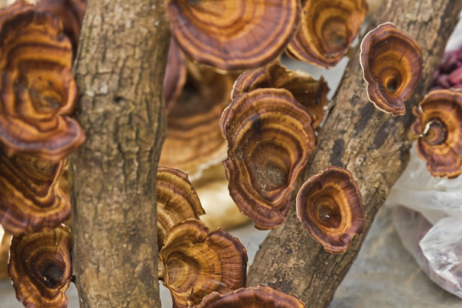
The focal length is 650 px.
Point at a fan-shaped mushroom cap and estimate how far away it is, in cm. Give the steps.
Position in the image: (266, 152)
Edge pixels: (261, 229), (269, 89)
Apparent size = sqrt((269 - 261)^2 + (229 - 89)^2) = 140 px
Real size ≈ 8.0 cm
Depth = focal length * real size / apparent size = 650 * 8.0 / 140 = 37.1 cm
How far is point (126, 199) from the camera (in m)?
0.310
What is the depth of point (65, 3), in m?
0.397
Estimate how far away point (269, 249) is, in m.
0.400
